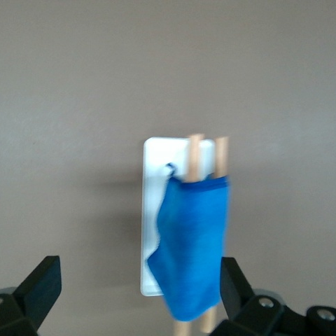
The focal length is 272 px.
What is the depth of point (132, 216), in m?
0.415
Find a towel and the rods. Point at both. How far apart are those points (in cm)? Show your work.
Towel: pixel (193, 241), depth ≈ 29.7 cm
Rods: pixel (196, 150), depth ≈ 28.8 cm
Difference across the image ≈ 10.0 cm
Depth difference = 29.7 - 28.8 = 0.9 cm
Distance = √(difference across the image² + depth difference²) = √(10.0² + 0.9²) = 10.0 cm
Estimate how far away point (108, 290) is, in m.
0.414
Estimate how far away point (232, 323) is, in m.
0.086
